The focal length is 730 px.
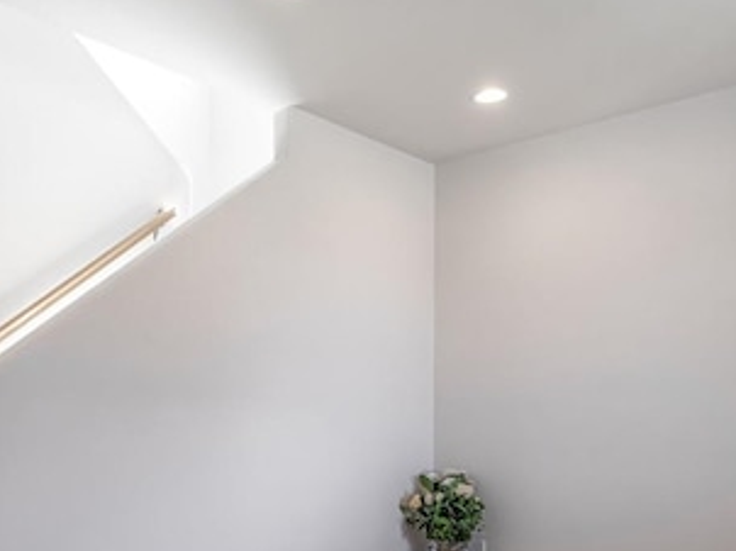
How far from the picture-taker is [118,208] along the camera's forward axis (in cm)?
452

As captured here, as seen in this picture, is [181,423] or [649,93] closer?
[181,423]

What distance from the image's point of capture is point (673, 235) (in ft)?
13.3

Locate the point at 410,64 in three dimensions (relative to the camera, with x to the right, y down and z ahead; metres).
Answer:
(0.17, -0.93, 3.59)

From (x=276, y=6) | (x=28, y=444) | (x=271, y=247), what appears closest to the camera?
(x=28, y=444)

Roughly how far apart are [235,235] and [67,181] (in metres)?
1.35

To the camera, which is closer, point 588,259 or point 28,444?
point 28,444

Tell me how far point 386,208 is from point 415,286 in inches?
20.6

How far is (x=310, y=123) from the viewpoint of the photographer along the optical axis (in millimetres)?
4138

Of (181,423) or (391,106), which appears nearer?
(181,423)

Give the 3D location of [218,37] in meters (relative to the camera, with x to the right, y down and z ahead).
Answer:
(-0.65, -0.99, 3.25)

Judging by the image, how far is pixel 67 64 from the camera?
430 cm

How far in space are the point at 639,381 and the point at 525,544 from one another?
1.13 m

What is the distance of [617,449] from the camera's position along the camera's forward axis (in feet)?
13.1

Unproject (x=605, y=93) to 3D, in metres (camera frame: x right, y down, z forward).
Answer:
(1.14, -0.86, 4.02)

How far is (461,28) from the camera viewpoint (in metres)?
3.28

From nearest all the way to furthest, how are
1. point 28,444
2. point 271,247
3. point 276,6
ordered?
point 28,444, point 276,6, point 271,247

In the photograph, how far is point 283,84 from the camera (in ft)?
12.3

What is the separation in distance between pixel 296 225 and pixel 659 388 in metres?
2.05

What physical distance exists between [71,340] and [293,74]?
166 centimetres

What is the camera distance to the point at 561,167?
14.7ft

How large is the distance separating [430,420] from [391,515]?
696 millimetres

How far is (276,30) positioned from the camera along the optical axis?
3.22m
